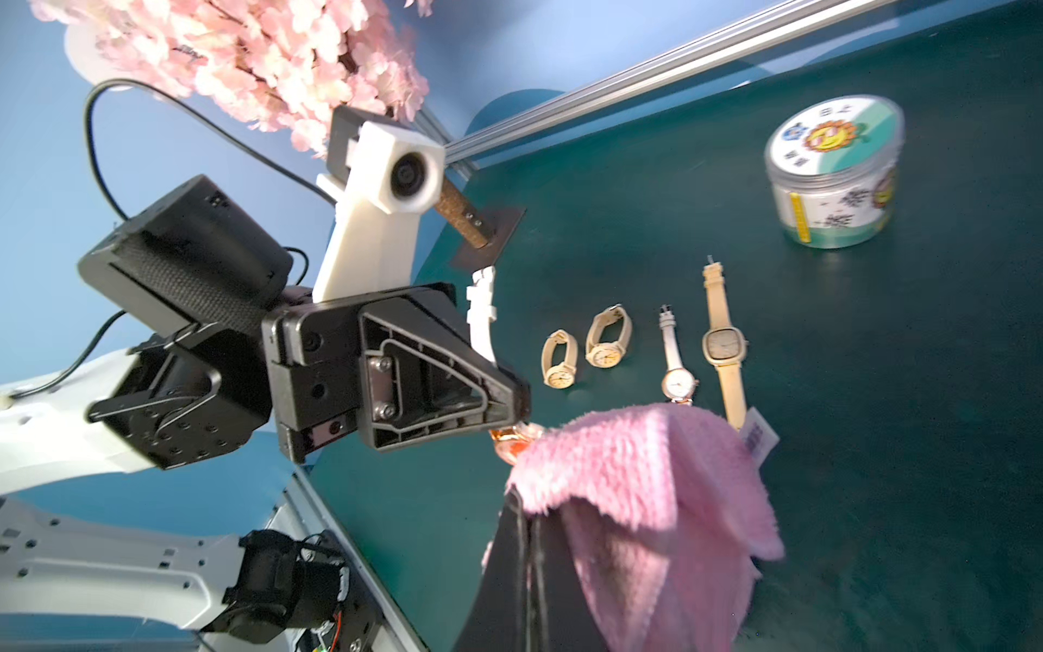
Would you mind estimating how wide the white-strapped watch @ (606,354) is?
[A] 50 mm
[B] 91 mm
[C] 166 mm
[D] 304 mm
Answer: [A]
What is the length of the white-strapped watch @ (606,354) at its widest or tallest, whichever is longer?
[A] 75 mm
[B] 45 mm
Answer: [A]
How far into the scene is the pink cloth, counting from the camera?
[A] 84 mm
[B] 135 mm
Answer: [A]
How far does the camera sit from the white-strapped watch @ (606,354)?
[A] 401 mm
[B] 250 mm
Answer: [A]
